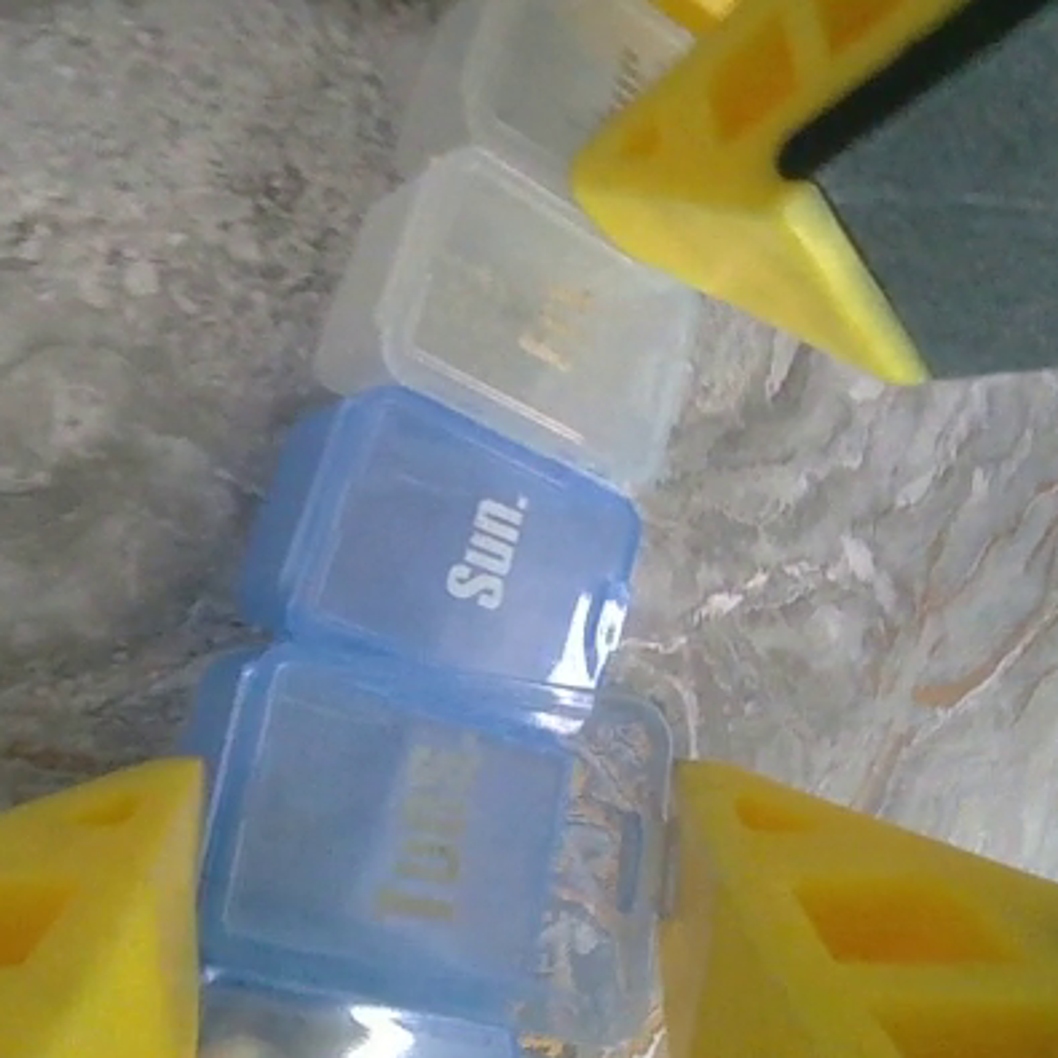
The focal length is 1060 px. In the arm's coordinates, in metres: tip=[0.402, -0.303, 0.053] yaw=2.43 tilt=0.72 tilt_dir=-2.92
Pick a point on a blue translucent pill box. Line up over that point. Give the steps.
Blue translucent pill box: pixel (416, 537)
Where the gripper would land: (373, 797)
Offset right in the image ≈ 0.005 m
Offset up in the image ≈ 0.025 m
Image right, in the arm's axes = (cos(yaw), sin(yaw)) = (cos(2.43), sin(2.43)) = (-0.757, 0.653)
Image up, in the arm's axes = (-sin(yaw), cos(yaw)) = (-0.653, -0.757)
Move = offset right × image right + offset up × image up = 0.005 × (-0.757, 0.653) + 0.025 × (-0.653, -0.757) = (-0.020, -0.016) m
New position = tip + move = (0.402, -0.303) + (-0.020, -0.016) = (0.382, -0.319) m
Length of the move = √((-0.020)² + (-0.016)²) = 0.026 m
Lined up before moving (within 0.02 m)? 0.026 ≥ 0.02, so no
